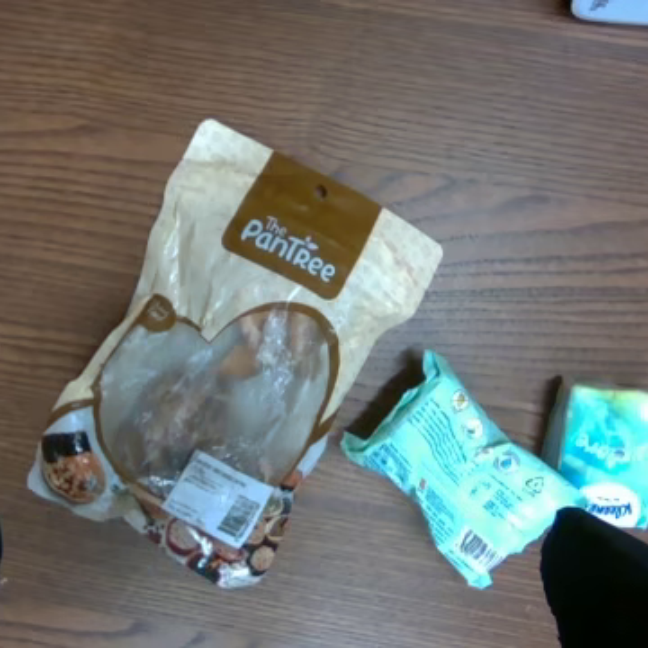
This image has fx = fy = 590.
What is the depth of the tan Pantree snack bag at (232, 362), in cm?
32.0
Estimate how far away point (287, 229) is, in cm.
31.0
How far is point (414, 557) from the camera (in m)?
0.339
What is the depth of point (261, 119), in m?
0.337
